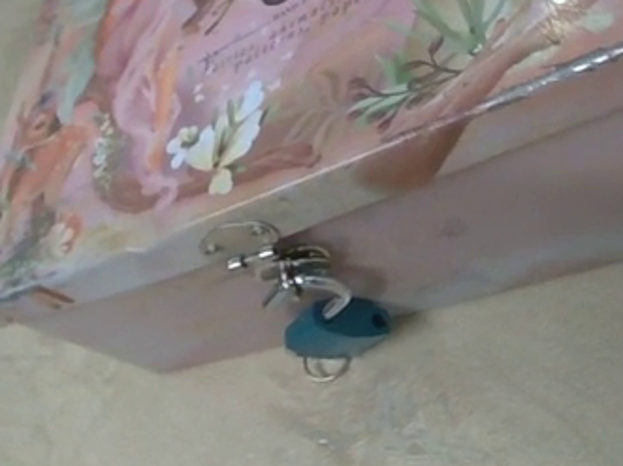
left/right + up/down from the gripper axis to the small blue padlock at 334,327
Right: 1.0 centimetres; down: 7.0 centimetres
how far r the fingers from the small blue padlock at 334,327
About 12.2 centimetres
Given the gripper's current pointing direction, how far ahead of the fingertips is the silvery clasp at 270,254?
About 8.4 centimetres
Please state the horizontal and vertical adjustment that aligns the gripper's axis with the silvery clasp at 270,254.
Left: 0.7 centimetres; down: 3.3 centimetres
